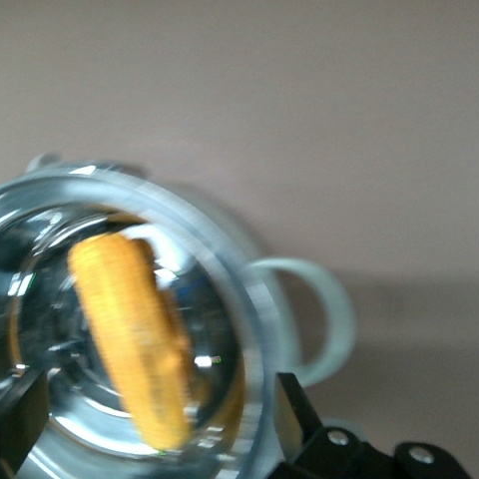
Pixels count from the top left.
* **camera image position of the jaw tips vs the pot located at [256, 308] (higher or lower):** Lower
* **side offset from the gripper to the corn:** Left: 0.024 m
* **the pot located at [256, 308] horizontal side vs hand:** Right
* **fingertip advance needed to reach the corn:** 0.079 m
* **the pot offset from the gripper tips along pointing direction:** 0.035 m
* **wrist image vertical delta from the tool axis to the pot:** Up: 0.021 m
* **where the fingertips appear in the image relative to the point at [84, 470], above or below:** Above
